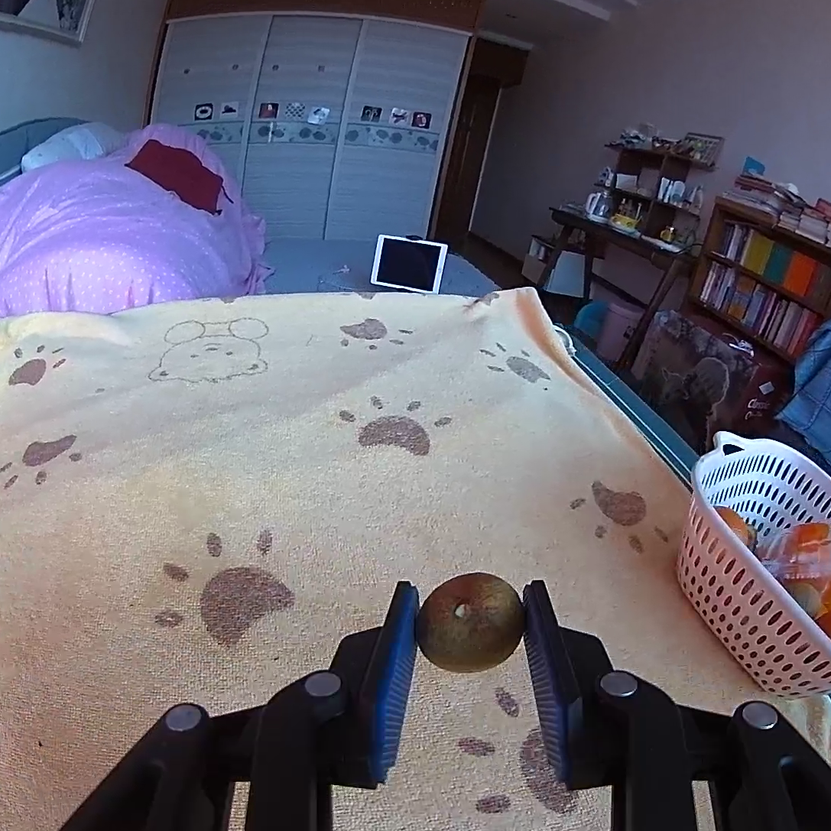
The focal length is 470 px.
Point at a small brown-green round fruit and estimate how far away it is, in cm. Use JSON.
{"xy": [472, 632], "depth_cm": 10.9}
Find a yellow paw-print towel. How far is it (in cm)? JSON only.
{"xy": [246, 468], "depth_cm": 24.8}
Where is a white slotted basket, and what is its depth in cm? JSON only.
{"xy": [728, 582], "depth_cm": 20.2}
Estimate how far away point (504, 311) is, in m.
0.49
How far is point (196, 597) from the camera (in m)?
0.18
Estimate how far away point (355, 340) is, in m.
0.40
